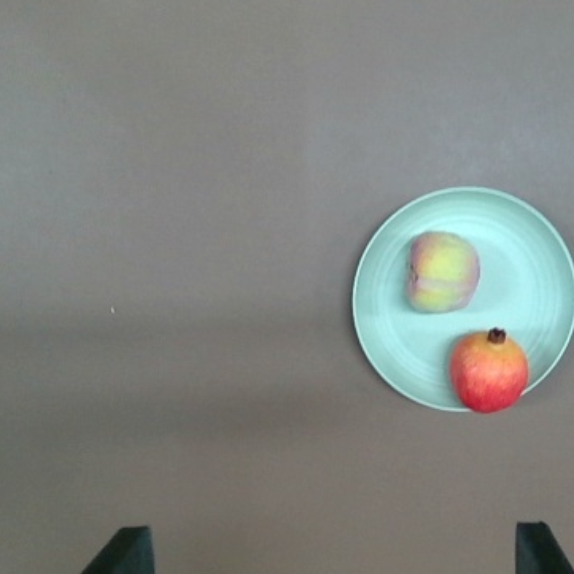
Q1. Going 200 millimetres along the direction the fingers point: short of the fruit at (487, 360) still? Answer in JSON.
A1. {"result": true}

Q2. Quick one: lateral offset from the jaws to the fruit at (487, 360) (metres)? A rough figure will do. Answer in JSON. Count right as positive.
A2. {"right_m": 0.12}

